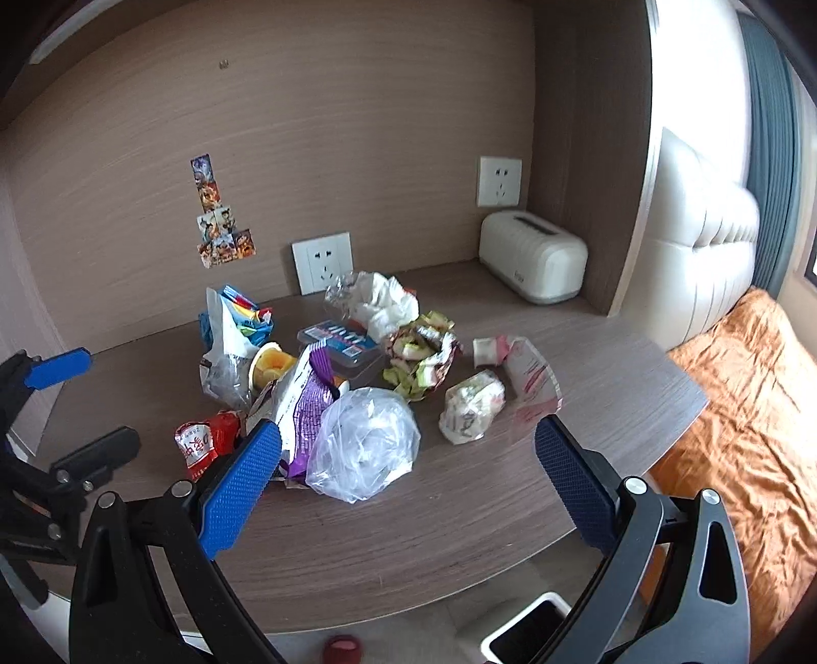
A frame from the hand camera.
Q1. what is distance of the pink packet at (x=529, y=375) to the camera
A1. Approx. 284 millimetres.

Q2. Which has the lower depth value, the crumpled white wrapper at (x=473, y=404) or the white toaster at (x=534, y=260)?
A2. The crumpled white wrapper.

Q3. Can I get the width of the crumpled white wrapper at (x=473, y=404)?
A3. Approx. 63 millimetres.

